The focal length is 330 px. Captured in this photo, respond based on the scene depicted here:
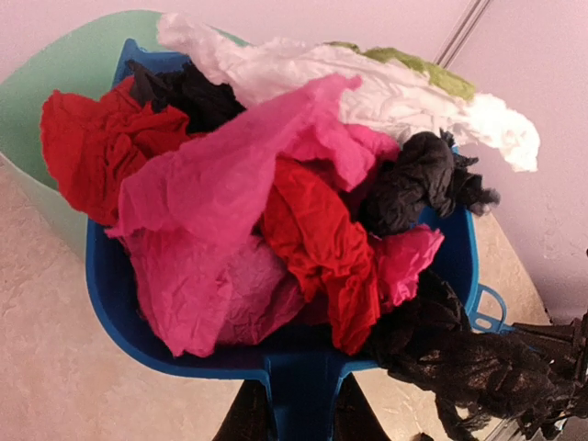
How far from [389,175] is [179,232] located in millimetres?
55

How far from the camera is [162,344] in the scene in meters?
0.081

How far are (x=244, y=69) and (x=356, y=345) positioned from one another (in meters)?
0.079

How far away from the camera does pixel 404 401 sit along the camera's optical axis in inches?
15.34

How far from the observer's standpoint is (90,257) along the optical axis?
0.074m

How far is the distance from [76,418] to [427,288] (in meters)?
0.408

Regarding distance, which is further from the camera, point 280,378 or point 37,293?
point 37,293

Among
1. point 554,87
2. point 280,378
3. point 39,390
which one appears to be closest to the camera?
point 280,378

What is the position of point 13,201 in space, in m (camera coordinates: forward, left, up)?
(0.369, 0.436, 0.030)

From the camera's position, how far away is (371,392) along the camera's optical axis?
1.269 ft

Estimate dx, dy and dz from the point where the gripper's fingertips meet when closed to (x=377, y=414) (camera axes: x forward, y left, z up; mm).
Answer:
(278, -109, -209)

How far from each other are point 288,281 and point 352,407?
3.7 centimetres

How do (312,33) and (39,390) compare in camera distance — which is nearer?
(39,390)

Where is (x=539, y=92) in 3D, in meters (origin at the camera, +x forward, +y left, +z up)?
(0.518, -0.525, 0.276)

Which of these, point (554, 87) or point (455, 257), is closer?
point (455, 257)

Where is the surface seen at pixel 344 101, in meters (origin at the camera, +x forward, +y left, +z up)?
(0.081, -0.013, 0.032)

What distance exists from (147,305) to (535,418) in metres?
0.667

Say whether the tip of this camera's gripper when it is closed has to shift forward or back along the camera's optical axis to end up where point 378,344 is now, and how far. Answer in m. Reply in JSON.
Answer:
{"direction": "back", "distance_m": 0.018}

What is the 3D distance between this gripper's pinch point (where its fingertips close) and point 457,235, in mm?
70

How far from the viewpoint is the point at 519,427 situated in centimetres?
39.9

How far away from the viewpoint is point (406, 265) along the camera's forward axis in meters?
0.078

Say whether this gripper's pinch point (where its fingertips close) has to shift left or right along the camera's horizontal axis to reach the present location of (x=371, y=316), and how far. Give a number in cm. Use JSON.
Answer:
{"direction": "right", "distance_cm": 1.7}

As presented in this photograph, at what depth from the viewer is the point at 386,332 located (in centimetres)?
7.7

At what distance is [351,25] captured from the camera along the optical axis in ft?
1.702

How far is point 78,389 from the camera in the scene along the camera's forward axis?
0.290 meters

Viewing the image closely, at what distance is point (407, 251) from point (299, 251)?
2.7 centimetres

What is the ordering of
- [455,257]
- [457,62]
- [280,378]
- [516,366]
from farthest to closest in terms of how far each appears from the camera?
1. [457,62]
2. [455,257]
3. [280,378]
4. [516,366]
